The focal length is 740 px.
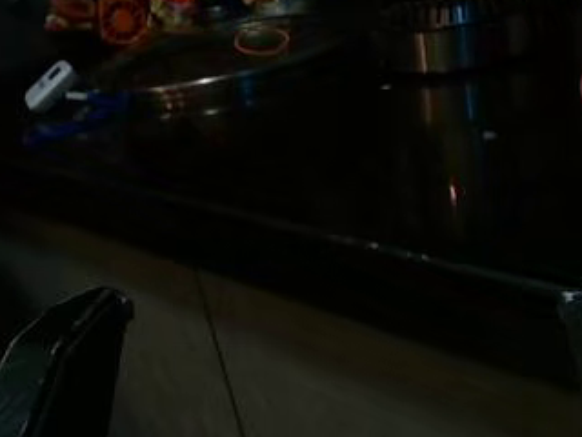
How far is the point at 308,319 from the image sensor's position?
397 millimetres

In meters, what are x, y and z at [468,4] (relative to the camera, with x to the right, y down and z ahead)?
(0.129, -0.156, 0.538)

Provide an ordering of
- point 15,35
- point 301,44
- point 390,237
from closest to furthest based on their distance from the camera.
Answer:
point 390,237, point 301,44, point 15,35

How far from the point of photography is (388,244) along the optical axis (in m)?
0.300

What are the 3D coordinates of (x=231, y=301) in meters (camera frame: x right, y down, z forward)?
(-0.036, 0.050, 0.448)

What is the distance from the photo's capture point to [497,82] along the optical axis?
1.554 ft

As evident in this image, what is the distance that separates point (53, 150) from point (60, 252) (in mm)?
91

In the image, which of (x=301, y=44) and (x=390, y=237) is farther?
(x=301, y=44)

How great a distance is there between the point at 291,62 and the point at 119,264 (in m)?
0.209

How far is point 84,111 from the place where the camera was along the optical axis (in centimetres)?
61.8

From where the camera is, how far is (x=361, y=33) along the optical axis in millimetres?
636

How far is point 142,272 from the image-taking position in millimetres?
509

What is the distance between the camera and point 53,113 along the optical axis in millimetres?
638

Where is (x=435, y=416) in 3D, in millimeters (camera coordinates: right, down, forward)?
(70, 96, 357)

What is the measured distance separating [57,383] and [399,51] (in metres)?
0.479

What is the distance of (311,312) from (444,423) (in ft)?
0.290

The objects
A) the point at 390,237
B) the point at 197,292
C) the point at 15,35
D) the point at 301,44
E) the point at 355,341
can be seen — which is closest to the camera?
the point at 390,237

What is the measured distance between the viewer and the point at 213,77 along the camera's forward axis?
58.2 centimetres

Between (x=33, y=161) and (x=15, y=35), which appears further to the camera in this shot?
(x=15, y=35)

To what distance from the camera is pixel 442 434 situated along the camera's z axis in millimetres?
359

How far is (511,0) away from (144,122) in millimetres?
284

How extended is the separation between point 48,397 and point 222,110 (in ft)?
1.569
